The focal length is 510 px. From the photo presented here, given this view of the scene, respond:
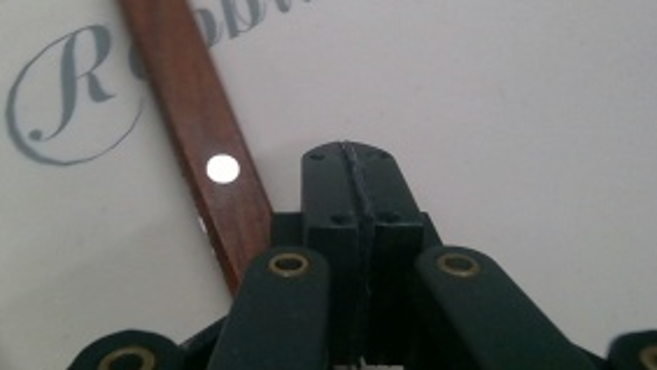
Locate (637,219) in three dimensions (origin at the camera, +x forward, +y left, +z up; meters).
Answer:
(0.138, -0.081, -0.009)

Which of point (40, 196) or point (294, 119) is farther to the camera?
point (294, 119)

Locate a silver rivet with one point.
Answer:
(224, 171)

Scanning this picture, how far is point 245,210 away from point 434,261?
3.7 centimetres

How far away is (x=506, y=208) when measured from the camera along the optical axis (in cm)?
13.0

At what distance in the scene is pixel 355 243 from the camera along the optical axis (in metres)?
0.079

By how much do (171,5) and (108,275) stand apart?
6.4 cm

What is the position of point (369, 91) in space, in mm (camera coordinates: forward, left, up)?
(131, -10, 24)

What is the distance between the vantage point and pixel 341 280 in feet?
0.263

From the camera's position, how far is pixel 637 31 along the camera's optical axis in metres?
0.163

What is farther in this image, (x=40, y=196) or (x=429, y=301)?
(x=40, y=196)

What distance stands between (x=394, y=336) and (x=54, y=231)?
7.1 cm

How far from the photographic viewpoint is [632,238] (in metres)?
0.136

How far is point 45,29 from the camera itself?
11.4 cm

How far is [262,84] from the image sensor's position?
12.4cm

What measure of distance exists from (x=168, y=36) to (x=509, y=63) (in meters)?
0.093

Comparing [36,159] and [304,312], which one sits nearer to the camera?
[304,312]

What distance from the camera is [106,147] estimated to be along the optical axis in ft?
0.357
